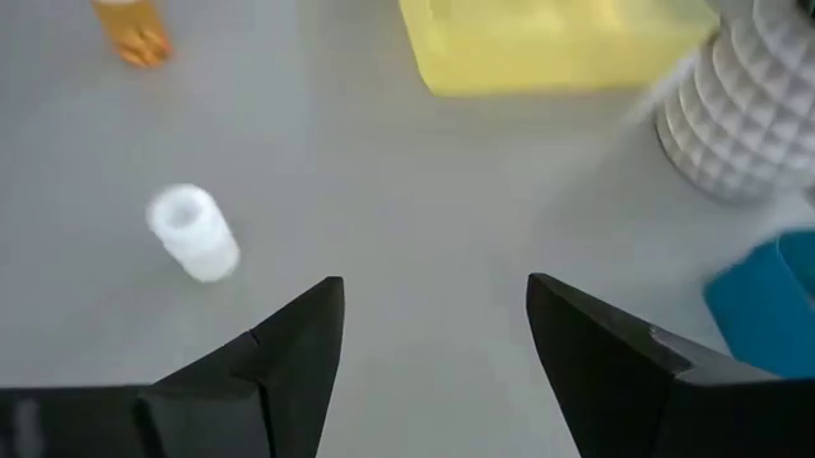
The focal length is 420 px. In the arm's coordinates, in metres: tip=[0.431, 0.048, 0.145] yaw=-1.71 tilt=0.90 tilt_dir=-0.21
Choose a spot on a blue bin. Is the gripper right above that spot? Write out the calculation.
Blue bin: pixel (759, 293)
Where the gripper would land: (400, 391)
Offset right in the image ~ 0.213 m
Offset up in the image ~ 0.052 m
Image right, in the arm's axes = (cos(yaw), sin(yaw)) = (cos(-1.71), sin(-1.71)) = (-0.139, -0.990)
Image up, in the arm's axes = (-sin(yaw), cos(yaw)) = (0.990, -0.139)
Move = offset right * image right + offset up * image up = 0.213 * (-0.139, -0.990) + 0.052 * (0.990, -0.139) = (0.022, -0.218) m
Goal = tip + move = (0.431, 0.048) + (0.022, -0.218) = (0.453, -0.170) m
Distance to move = sqrt(0.022**2 + (-0.218)**2) = 0.219 m
Lined up (within 0.02 m)? 0.219 >= 0.02, so no
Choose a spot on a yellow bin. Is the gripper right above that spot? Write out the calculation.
Yellow bin: pixel (497, 46)
Where the gripper would land: (400, 391)
Offset right in the image ~ 0.065 m
Offset up in the image ~ 0.232 m
Image right, in the arm's axes = (cos(yaw), sin(yaw)) = (cos(-1.71), sin(-1.71)) = (-0.139, -0.990)
Image up, in the arm's axes = (-sin(yaw), cos(yaw)) = (0.990, -0.139)
Move = offset right * image right + offset up * image up = 0.065 * (-0.139, -0.990) + 0.232 * (0.990, -0.139) = (0.221, -0.097) m
Goal = tip + move = (0.431, 0.048) + (0.221, -0.097) = (0.652, -0.049) m
Distance to move = sqrt(0.221**2 + (-0.097)**2) = 0.241 m
Lined up (within 0.02 m)? 0.241 >= 0.02, so no
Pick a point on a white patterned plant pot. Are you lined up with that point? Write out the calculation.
White patterned plant pot: pixel (736, 115)
Where the gripper would land: (400, 391)
Offset right in the image ~ 0.233 m
Offset up in the image ~ 0.177 m
Image right, in the arm's axes = (cos(yaw), sin(yaw)) = (cos(-1.71), sin(-1.71)) = (-0.139, -0.990)
Image up, in the arm's axes = (-sin(yaw), cos(yaw)) = (0.990, -0.139)
Move = offset right * image right + offset up * image up = 0.233 * (-0.139, -0.990) + 0.177 * (0.990, -0.139) = (0.143, -0.255) m
Goal = tip + move = (0.431, 0.048) + (0.143, -0.255) = (0.574, -0.207) m
Distance to move = sqrt(0.143**2 + (-0.255)**2) = 0.292 m
Lined up (within 0.02 m)? 0.292 >= 0.02, so no
